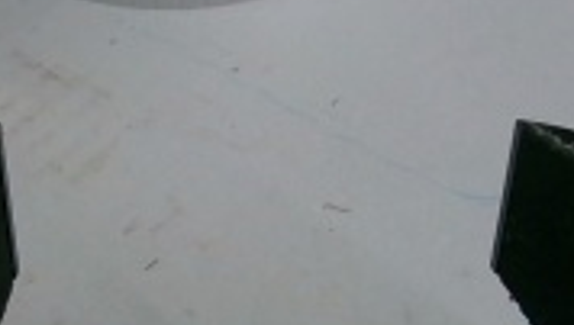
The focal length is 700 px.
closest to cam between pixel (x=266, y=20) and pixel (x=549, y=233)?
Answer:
pixel (x=549, y=233)
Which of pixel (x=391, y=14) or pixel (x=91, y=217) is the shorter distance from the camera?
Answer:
pixel (x=91, y=217)
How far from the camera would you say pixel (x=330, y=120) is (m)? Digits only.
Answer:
0.232
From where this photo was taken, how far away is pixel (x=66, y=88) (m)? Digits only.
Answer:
0.240
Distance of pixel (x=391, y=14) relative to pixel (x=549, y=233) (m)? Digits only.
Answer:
0.184
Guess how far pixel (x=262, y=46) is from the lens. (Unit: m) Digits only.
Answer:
0.259
